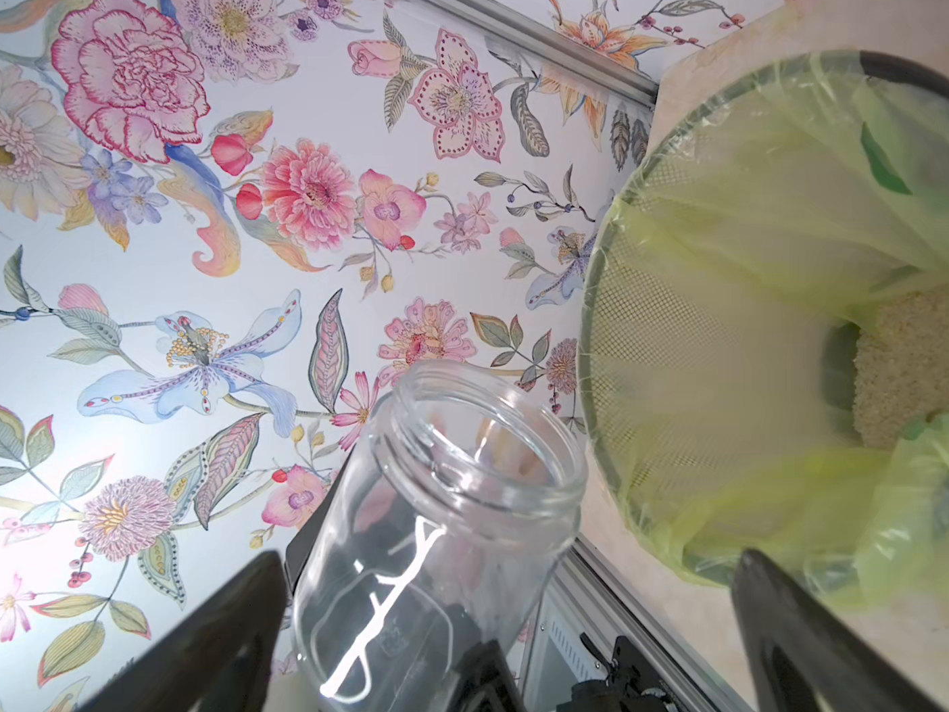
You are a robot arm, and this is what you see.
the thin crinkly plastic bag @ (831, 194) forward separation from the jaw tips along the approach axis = 0.207 metres
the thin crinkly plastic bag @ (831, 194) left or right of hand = right
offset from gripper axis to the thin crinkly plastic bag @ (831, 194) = right by 0.187 metres; up by 0.034 metres
